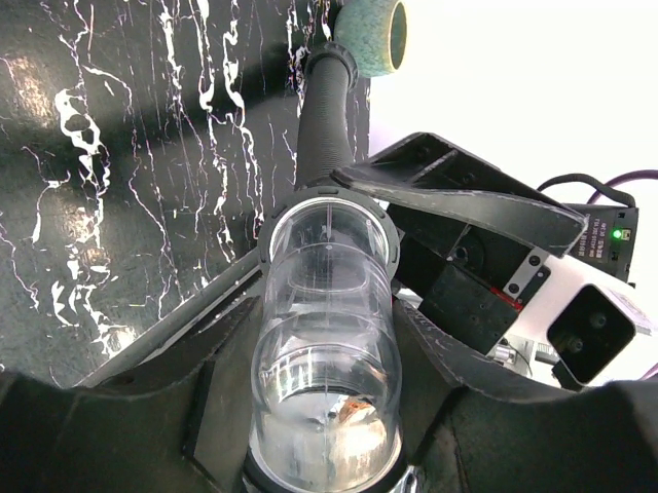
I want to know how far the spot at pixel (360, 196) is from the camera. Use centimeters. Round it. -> 18 centimeters.
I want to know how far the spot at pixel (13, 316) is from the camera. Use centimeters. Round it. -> 25 centimeters.
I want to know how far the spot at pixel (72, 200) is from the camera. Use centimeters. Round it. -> 27 centimeters.
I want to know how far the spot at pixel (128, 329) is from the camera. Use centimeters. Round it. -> 33 centimeters.
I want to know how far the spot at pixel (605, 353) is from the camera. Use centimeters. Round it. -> 20 centimeters.
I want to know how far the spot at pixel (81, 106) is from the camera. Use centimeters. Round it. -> 26 centimeters.
